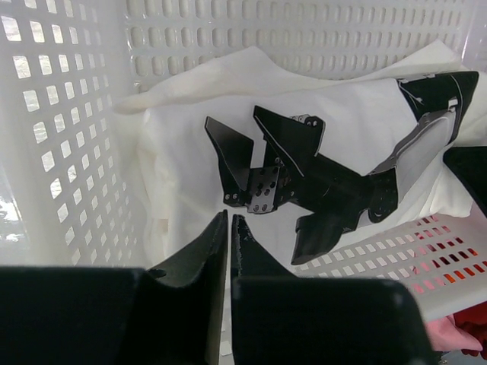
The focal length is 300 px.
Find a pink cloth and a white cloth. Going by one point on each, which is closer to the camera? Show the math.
Pink cloth: pixel (447, 338), depth ≈ 36.4 cm
White cloth: pixel (183, 193), depth ≈ 17.1 cm
Compare the depths: 17.1 < 36.4
Closer to the camera: white cloth
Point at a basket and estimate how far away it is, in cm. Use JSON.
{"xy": [74, 56], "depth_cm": 13.6}
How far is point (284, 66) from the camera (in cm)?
20.8
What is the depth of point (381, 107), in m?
0.200
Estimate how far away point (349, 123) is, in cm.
19.1
